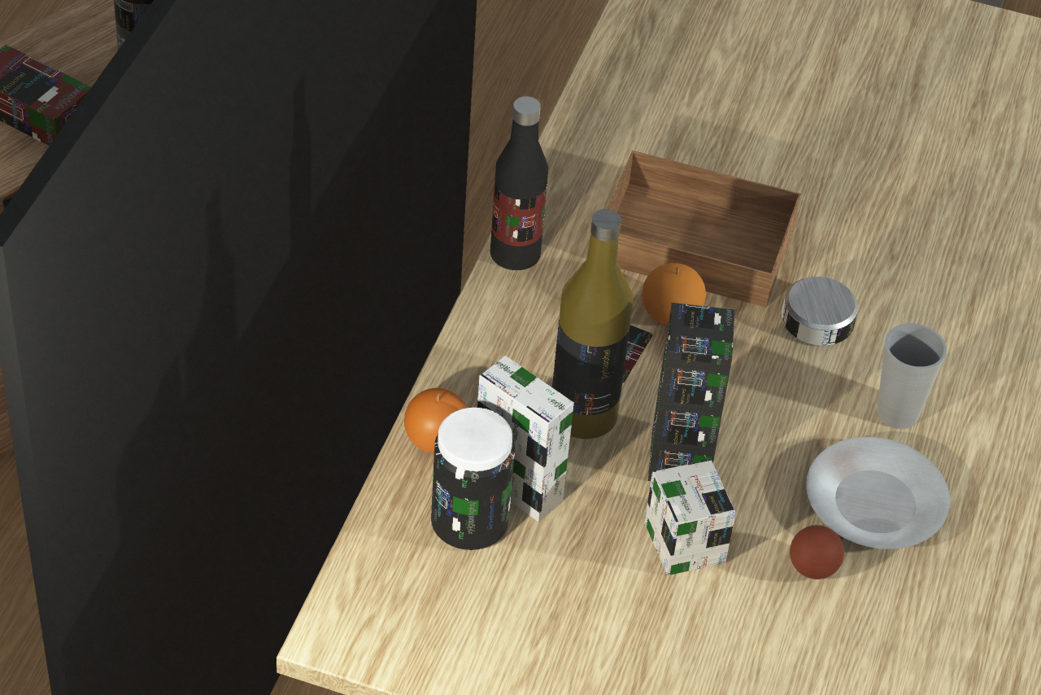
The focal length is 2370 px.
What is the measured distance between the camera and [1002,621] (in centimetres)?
247.9

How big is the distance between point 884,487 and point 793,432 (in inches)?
4.76

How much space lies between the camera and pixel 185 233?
2.52 metres

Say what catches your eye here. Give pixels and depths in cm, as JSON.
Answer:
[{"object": "can", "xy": [819, 311], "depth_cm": 271.9}, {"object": "ball", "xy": [816, 552], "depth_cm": 246.2}]

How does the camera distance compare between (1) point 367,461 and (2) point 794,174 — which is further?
(1) point 367,461

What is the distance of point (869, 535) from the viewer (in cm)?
253.5

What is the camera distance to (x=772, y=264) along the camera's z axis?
2.81 meters

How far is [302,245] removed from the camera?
9.702 feet

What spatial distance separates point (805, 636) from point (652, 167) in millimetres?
674

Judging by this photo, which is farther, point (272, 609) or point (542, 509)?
point (272, 609)

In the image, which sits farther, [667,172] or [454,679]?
[667,172]

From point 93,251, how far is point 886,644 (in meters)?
0.90

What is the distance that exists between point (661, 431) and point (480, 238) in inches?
63.70

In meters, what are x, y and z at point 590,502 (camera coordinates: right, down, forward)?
(0.076, 0.167, 2.555)

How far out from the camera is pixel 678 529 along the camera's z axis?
2437 mm

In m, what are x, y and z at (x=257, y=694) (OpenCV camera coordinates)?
(-0.373, 0.492, 3.367)

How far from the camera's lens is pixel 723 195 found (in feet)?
9.38

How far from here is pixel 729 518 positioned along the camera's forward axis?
8.043 feet
